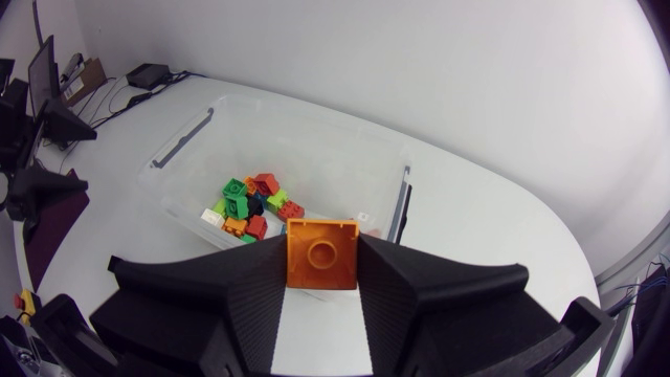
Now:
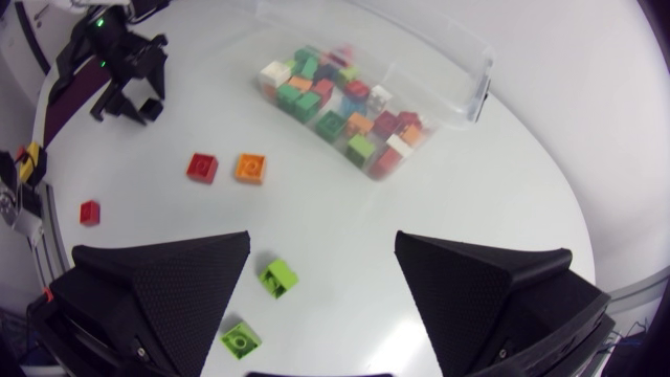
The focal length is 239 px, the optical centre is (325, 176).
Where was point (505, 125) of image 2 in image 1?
[452, 176]
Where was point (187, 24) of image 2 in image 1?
[125, 155]
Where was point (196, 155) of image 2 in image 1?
hidden
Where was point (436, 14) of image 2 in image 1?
[342, 124]
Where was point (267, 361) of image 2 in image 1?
out of view
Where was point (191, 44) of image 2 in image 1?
[132, 182]
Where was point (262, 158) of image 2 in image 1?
hidden
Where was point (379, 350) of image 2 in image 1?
out of view
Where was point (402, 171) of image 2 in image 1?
hidden
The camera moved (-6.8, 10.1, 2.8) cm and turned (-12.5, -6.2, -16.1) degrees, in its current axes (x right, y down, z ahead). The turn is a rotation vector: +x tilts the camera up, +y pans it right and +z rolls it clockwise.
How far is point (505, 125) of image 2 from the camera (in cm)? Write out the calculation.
Same point in image 1: (452, 176)
Lens distortion: too large to triangulate
Depth by eye ≈ 41.4 cm
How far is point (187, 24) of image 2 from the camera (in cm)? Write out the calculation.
Same point in image 1: (125, 155)
Lens distortion: too large to triangulate
Depth by eye ≈ 45.2 cm
